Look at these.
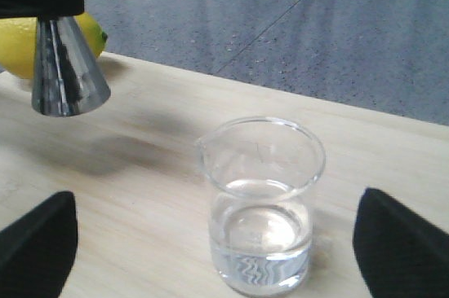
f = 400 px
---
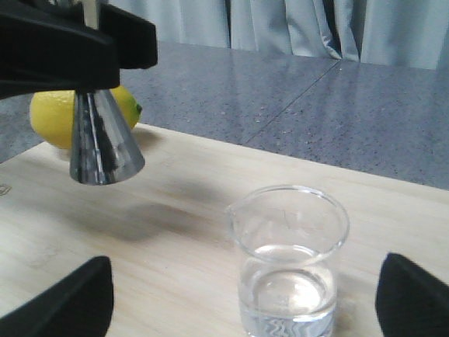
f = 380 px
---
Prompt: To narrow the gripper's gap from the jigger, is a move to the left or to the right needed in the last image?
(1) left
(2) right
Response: 1

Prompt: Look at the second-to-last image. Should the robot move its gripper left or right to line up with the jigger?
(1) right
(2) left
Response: 2

